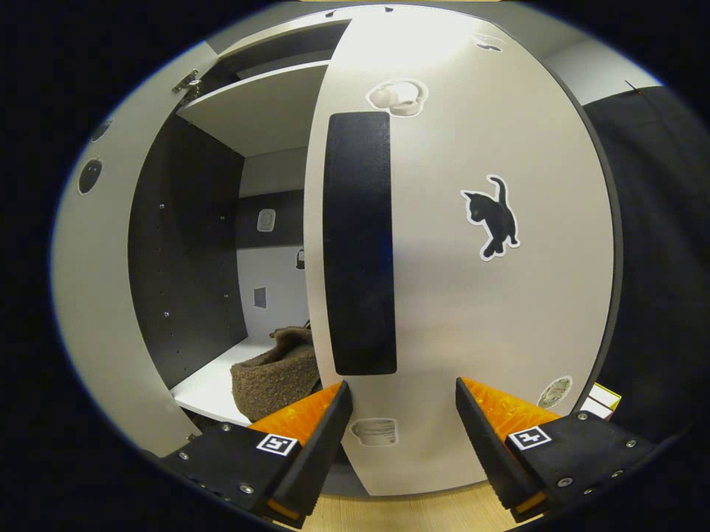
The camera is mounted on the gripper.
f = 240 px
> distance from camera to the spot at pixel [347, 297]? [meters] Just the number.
0.131
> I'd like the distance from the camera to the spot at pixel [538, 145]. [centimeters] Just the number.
11.4
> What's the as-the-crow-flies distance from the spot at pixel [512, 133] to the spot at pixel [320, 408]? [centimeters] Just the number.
24.1
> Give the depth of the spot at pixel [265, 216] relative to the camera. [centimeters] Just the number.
50.9
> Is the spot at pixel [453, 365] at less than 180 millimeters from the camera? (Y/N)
Y
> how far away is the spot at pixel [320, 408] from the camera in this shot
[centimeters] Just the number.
10.8
